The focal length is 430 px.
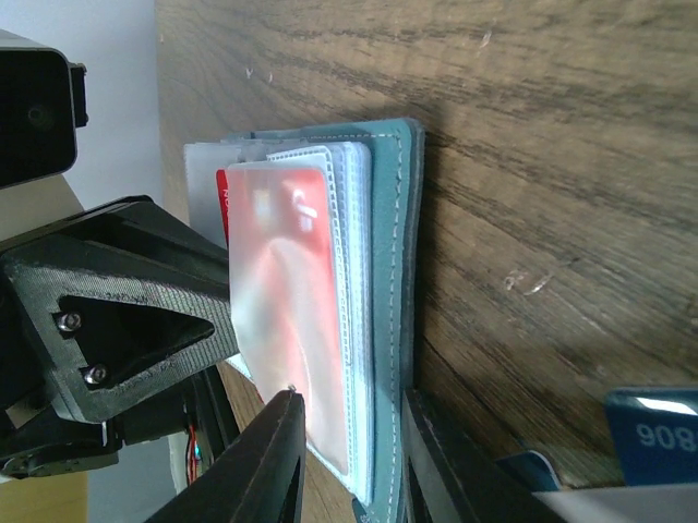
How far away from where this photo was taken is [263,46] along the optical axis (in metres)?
0.166

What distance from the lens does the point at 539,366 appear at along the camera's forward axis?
0.068 m

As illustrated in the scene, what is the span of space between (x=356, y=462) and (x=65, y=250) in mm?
110

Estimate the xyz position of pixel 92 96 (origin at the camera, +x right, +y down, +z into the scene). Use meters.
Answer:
(-0.308, -0.200, 0.509)

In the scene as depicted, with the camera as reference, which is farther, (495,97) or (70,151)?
(70,151)

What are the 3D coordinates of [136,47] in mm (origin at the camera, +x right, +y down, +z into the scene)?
(-251, -256, 503)

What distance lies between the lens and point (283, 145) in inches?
4.55

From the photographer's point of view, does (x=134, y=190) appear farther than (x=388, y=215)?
Yes

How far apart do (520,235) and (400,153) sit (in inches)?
1.11

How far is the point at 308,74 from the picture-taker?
13.3 centimetres

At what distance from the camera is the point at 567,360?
6.4 cm

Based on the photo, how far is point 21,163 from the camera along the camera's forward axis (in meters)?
0.142

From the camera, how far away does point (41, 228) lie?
5.94 inches

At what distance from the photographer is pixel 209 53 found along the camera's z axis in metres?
0.244

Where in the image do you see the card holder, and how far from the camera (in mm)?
[398,274], 88 mm

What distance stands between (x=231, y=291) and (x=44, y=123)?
0.296 ft

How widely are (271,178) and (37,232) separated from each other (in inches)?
3.72

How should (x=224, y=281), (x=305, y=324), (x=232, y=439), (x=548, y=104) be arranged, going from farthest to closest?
(x=232, y=439), (x=224, y=281), (x=305, y=324), (x=548, y=104)
